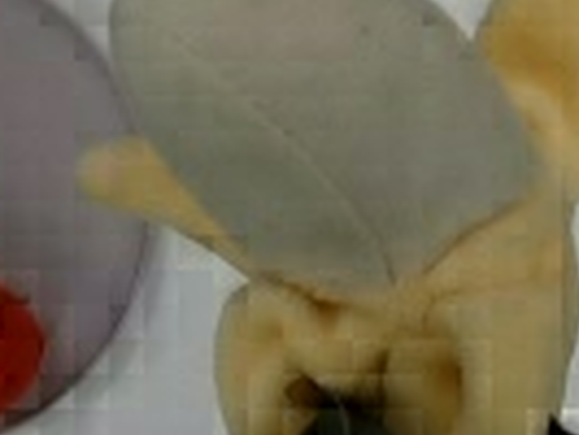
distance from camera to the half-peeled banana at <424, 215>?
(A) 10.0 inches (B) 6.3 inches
B
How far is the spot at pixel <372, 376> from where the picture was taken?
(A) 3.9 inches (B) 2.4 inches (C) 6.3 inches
C
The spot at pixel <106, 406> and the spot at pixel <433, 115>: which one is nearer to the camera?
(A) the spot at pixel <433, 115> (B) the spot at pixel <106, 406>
A
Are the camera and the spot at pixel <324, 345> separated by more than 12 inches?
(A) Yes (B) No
B
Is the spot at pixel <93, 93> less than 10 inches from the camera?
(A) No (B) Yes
A
